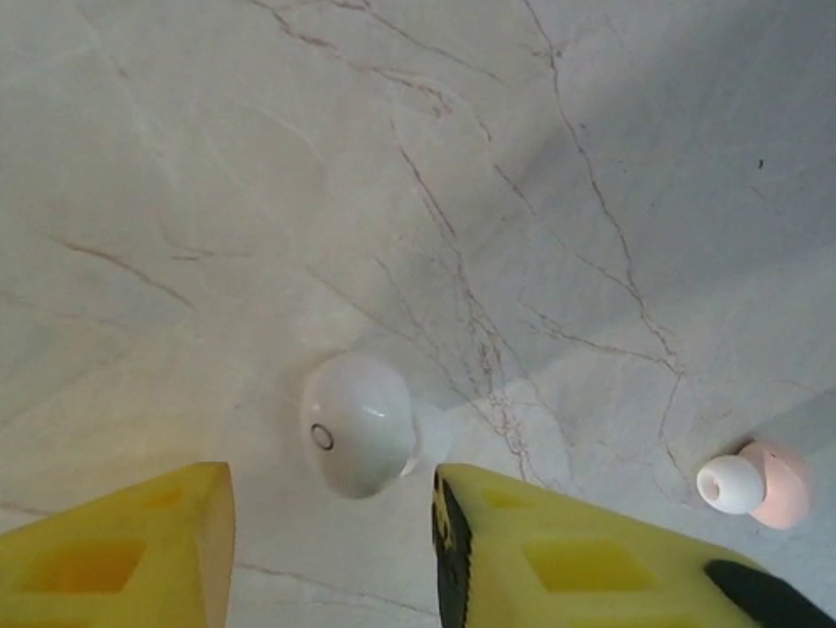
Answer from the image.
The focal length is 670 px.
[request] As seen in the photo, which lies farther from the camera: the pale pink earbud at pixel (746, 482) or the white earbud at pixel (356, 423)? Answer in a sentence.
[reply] Measured from the camera, the farther of the pale pink earbud at pixel (746, 482) and the white earbud at pixel (356, 423) is the pale pink earbud.
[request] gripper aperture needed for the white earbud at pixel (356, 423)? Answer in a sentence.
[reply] The breadth of the white earbud at pixel (356, 423) is about 2.0 centimetres.
